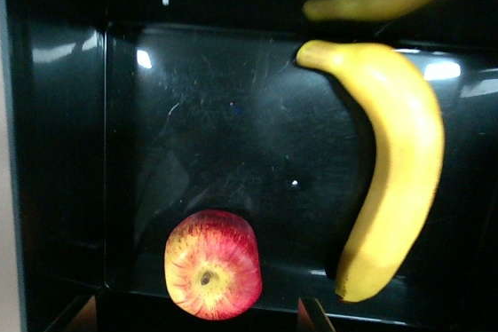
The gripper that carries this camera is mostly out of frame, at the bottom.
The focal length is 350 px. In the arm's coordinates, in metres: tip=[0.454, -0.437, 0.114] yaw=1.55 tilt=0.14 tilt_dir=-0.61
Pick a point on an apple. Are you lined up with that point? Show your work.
Apple: at (212, 272)
Where the gripper would land: (208, 268)
Gap right in the picture: about 0.003 m
Gap up in the picture: about -0.003 m
Picture right, in the arm's axes = (cos(yaw), sin(yaw)) = (cos(1.55), sin(1.55)) = (0.021, 1.000)
Picture up, in the arm's axes = (-sin(yaw), cos(yaw)) = (-1.000, 0.021)
Move = gap right * picture right + gap up * picture up = 0.003 * (0.021, 1.000) + (-0.003) * (-1.000, 0.021) = (0.003, 0.003) m
Target = tip + move = (0.454, -0.437) + (0.003, 0.003) = (0.457, -0.434) m
Length of the move = sqrt(0.003^2 + 0.003^2) = 0.004 m
Lined up (within 0.02 m)? 0.004 < 0.02, so yes
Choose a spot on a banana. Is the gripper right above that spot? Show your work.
Banana: at (399, 104)
Where the gripper would land: (208, 268)
Gap right in the picture: about 0.118 m
Gap up in the picture: about 0.098 m
Picture right, in the arm's axes = (cos(yaw), sin(yaw)) = (cos(1.55), sin(1.55)) = (0.021, 1.000)
Picture up, in the arm's axes = (-sin(yaw), cos(yaw)) = (-1.000, 0.021)
Move = gap right * picture right + gap up * picture up = 0.118 * (0.021, 1.000) + 0.098 * (-1.000, 0.021) = (-0.096, 0.120) m
Target = tip + move = (0.454, -0.437) + (-0.096, 0.120) = (0.358, -0.317) m
Length of the move = sqrt((-0.096)^2 + 0.120^2) = 0.154 m
Lined up (within 0.02 m)? 0.154 >= 0.02, so no
